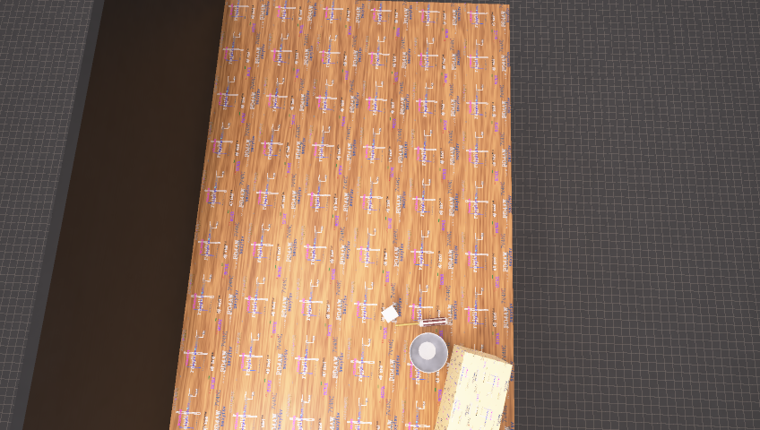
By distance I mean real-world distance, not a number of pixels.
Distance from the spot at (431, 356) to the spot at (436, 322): 8.9 cm
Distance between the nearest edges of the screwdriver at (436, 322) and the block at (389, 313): 1.5 cm
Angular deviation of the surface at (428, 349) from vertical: 90 degrees
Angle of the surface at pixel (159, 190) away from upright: 0 degrees
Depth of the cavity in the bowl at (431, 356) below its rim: 4.2 cm
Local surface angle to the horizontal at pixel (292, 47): 0 degrees
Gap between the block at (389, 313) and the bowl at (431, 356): 7.0 cm
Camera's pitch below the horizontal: 79 degrees
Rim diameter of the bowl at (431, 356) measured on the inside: 9.6 cm
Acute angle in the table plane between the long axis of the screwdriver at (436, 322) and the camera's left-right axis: 5 degrees
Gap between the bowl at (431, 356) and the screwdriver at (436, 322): 2.4 cm
